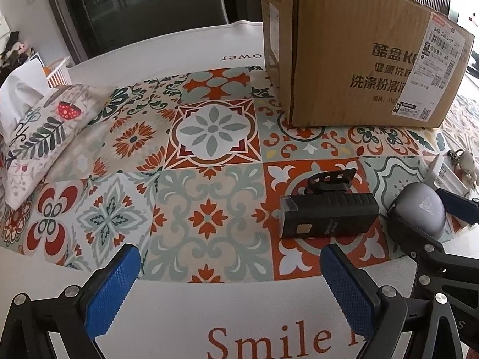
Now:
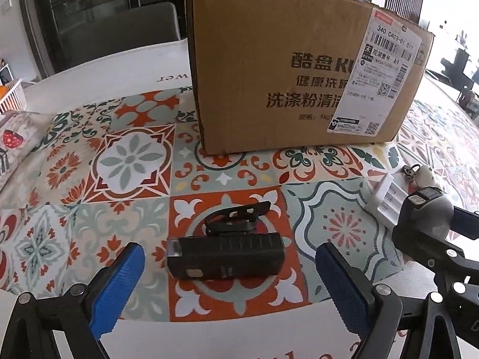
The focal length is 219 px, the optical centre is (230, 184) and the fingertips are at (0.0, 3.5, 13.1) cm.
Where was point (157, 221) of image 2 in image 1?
[253, 185]
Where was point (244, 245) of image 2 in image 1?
[348, 201]
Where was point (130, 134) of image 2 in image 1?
[208, 106]
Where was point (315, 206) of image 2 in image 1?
[387, 177]
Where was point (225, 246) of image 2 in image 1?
[333, 202]
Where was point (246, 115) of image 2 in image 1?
[333, 92]
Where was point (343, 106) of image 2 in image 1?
[405, 92]
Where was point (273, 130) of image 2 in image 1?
[351, 108]
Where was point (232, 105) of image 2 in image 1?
[324, 83]
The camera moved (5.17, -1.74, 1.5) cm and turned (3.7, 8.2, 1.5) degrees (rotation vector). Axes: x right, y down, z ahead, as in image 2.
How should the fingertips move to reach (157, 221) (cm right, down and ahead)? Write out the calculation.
Same point in image 1: (253, 185)
Lens distortion: small
Without the rotation = (253, 185) rotated by (-3.7, -8.2, -1.5) degrees = (222, 199)
Disparity in x = 222 - 157 = 65 px
Pixels from centre = 222 - 230 = -8 px
Depth = (focal length * move right - pixels from centre * move ahead) / disparity = (219 * 5.17 - (-8) * 1.5) / 65 = (1132.23 - (-12)) / 65 = 1144.23 / 65 = 17.6 cm
Right of the camera ≈ -6.2 cm
Down from the camera ≈ 3.2 cm
From the fingertips = (right, down, depth) - fingertips = (-6.2, 3.2, 17.6) - (0.0, 3.5, 13.1) = (-6.2, -0.3, 4.5) cm
Is that point where the fingertips would close? no
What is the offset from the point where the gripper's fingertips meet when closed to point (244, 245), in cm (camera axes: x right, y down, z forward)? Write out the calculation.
Same point in image 1: (348, 201)
Lens distortion: too large to triangulate
Depth by eye ≈ 12.5 cm
Right of the camera ≈ 0.9 cm
Down from the camera ≈ 3.6 cm
From the fingertips = (right, down, depth) - fingertips = (0.9, 3.6, 12.5) - (0.0, 3.5, 13.1) = (0.9, 0.1, -0.6) cm
Is that point where the fingertips would close? yes
